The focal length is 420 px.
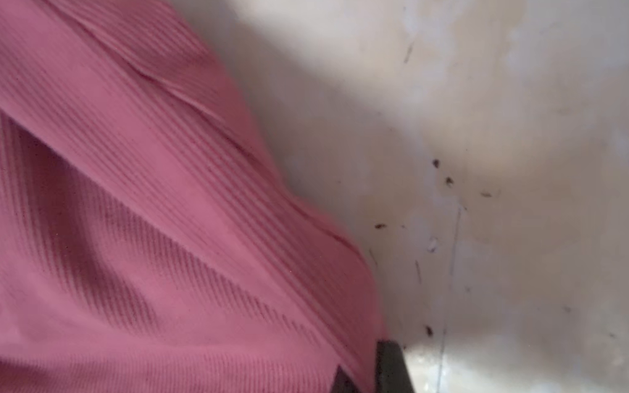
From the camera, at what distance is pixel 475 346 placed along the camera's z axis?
109mm

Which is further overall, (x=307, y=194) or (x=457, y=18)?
(x=307, y=194)

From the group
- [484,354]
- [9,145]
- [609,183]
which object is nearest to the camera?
[609,183]

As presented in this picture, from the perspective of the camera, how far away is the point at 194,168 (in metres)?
0.108

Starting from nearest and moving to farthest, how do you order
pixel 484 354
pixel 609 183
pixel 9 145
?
1. pixel 609 183
2. pixel 484 354
3. pixel 9 145

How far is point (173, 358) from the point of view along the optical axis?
0.137 metres

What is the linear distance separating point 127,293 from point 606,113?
0.134m

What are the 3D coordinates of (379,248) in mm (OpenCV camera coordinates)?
(19, 13, 115)

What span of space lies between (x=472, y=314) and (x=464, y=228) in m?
0.021

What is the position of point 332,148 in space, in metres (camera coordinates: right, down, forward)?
(0.006, -0.013, 0.114)

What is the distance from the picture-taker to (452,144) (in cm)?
10.1

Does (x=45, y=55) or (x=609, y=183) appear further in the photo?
(x=45, y=55)

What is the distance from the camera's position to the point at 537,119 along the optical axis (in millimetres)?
92

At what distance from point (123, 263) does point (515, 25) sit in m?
0.121

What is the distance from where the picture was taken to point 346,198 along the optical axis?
116 mm

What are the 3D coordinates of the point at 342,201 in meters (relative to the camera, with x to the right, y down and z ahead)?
(0.009, 0.001, 0.116)

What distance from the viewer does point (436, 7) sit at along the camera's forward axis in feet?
0.316

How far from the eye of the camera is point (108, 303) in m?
0.130

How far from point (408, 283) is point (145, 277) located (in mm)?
74

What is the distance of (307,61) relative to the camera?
0.369 ft

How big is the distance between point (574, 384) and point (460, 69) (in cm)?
7.8

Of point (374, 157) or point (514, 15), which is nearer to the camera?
point (514, 15)
